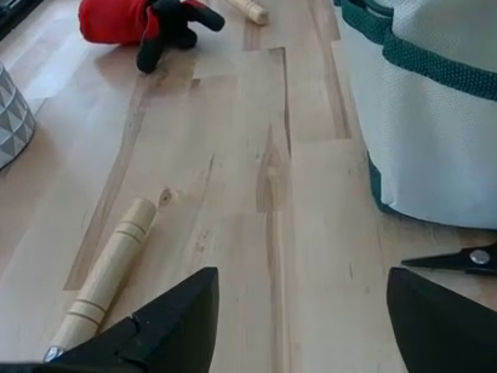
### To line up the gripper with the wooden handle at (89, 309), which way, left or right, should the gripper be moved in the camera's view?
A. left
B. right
A. left

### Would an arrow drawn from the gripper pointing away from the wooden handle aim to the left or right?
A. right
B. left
A. right

